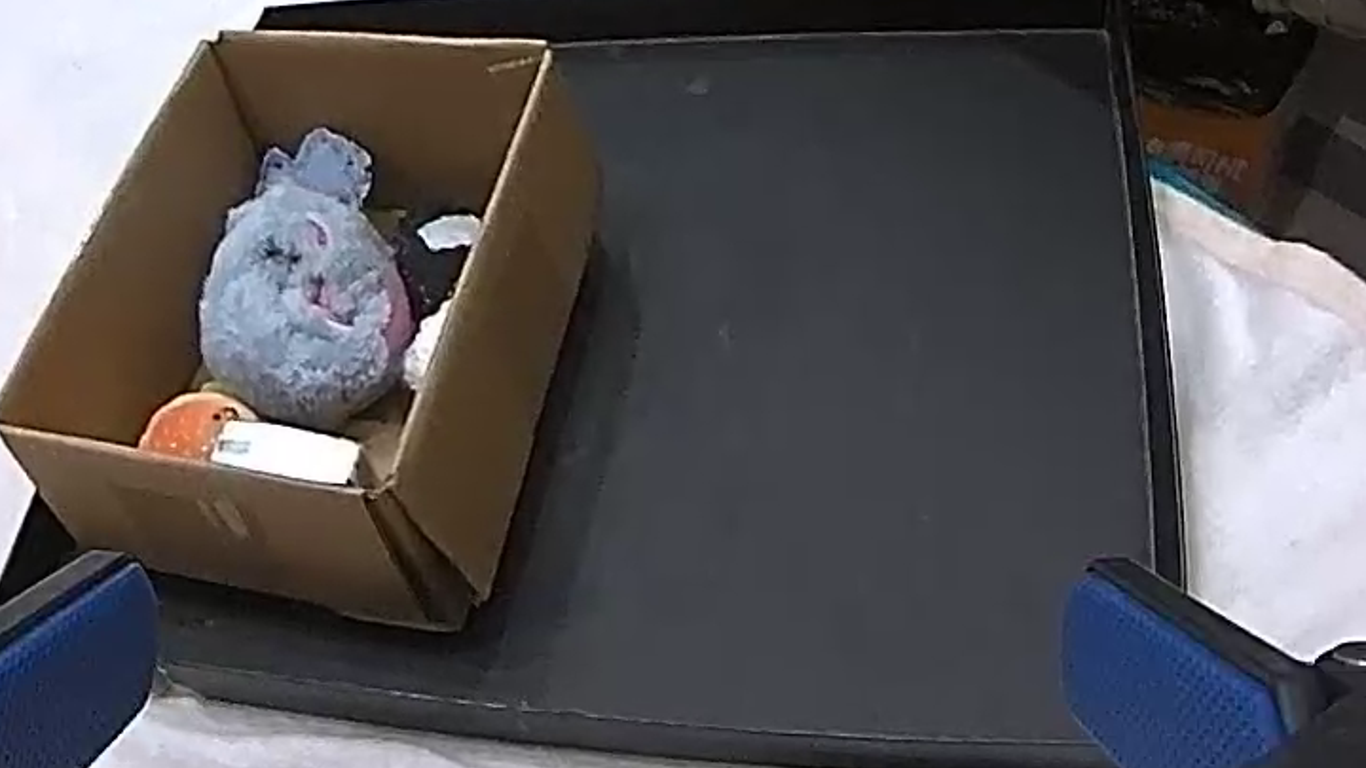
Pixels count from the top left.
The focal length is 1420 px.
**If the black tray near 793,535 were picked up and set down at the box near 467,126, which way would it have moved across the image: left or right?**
left

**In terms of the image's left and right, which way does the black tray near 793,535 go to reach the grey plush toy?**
left

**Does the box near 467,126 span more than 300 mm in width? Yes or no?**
No

